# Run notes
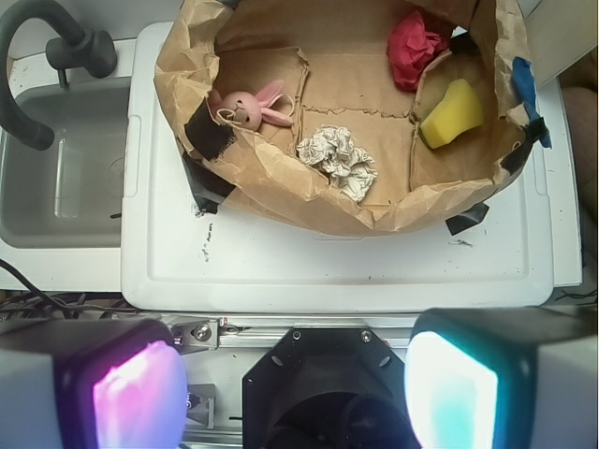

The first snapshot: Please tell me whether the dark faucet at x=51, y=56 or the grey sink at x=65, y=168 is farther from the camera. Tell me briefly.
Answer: The grey sink is more distant.
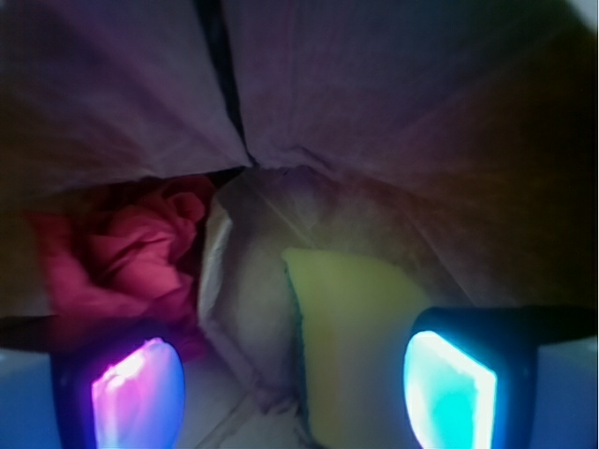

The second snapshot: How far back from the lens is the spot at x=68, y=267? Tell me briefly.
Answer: 2.5in or so.
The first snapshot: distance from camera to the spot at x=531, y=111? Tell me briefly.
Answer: 6.8in or so.
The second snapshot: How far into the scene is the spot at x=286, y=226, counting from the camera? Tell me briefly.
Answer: Around 4.6in.
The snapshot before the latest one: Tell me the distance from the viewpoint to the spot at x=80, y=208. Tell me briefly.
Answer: Approximately 14.6in.
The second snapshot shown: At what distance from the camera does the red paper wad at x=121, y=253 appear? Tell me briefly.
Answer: The red paper wad at x=121, y=253 sits about 2.9in away.
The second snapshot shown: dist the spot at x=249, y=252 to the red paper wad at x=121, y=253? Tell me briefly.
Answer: Best guess: 1.9in.
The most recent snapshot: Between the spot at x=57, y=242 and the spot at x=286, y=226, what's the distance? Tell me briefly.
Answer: They're about 2.9in apart.
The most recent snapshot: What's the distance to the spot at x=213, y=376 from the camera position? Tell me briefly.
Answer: The camera is 4.1in from the spot at x=213, y=376.
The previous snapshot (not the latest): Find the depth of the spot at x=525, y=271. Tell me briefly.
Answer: Estimated at 10.9in.
